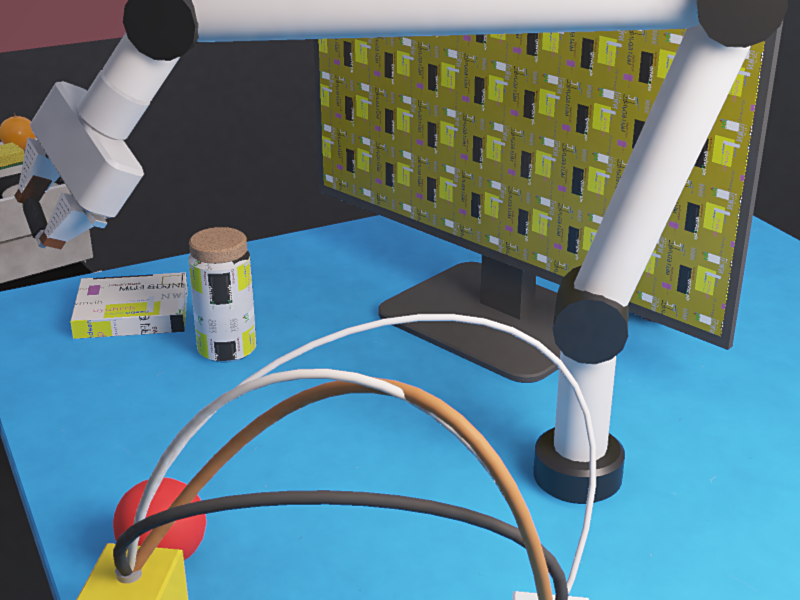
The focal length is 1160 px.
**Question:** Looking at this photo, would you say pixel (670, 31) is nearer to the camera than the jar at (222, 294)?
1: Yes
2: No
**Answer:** 1

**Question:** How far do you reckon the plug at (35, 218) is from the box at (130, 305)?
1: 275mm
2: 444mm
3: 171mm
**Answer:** 1

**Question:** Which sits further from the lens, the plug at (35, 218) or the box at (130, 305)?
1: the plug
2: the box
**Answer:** 2

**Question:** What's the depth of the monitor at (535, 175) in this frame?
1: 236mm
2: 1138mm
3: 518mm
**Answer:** 2

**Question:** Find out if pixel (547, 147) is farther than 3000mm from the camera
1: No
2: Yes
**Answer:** 1

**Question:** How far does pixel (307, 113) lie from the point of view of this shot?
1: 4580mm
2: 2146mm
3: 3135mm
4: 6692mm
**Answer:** 1

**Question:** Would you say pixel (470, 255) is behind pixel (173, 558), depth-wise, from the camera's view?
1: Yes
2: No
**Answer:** 1

